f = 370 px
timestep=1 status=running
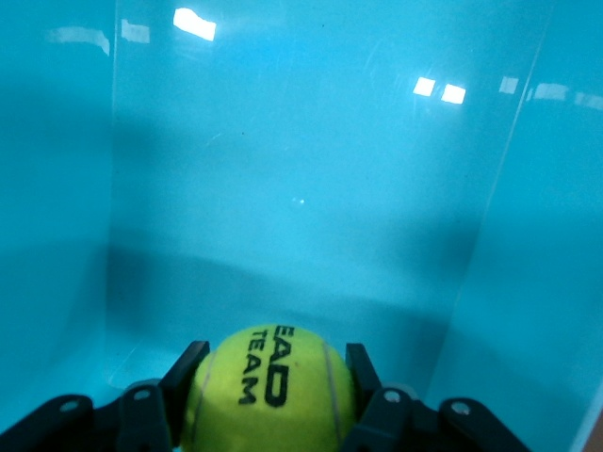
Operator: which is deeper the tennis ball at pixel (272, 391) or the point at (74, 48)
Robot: point at (74, 48)
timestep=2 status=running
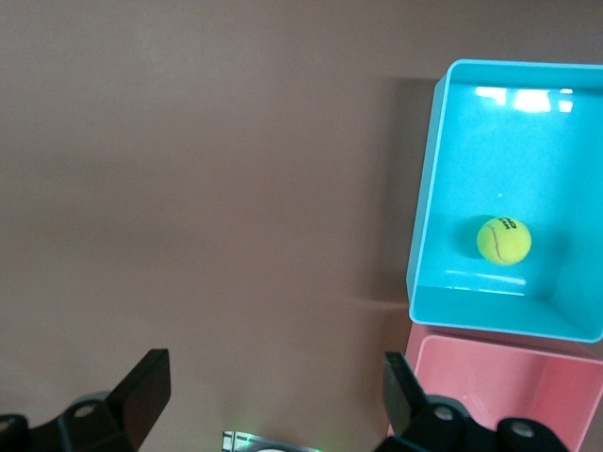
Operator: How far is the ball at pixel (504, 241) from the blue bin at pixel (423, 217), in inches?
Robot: 4.6
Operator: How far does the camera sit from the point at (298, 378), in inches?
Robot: 25.2
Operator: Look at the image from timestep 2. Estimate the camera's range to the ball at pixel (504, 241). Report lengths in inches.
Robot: 18.6
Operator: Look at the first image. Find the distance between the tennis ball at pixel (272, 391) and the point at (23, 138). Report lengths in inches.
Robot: 5.4
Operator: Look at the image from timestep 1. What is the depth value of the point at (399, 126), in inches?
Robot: 7.9
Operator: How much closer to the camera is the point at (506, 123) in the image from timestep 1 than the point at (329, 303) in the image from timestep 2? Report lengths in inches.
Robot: 15.4
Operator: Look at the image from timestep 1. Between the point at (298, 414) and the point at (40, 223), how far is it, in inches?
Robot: 5.5
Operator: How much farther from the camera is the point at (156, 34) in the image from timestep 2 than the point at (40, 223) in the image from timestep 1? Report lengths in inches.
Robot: 13.5
